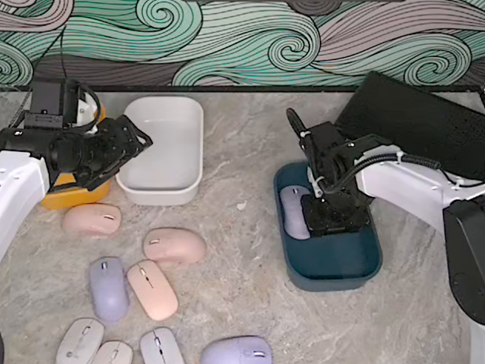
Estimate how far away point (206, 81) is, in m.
1.259
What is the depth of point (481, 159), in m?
1.042
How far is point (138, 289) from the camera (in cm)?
91.1
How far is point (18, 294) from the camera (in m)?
0.928
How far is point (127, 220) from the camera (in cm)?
101.4
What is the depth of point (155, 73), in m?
1.247
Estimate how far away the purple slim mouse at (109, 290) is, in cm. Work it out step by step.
Opposite edges: (109, 257), (109, 322)
Actual size ≈ 10.6 cm
Size in pixels = 322 − 257 = 65 px
Focal length ≈ 540 px
Depth = focal length × actual size ÷ size in pixels = 540 × 10.6 ÷ 65 = 88.1 cm
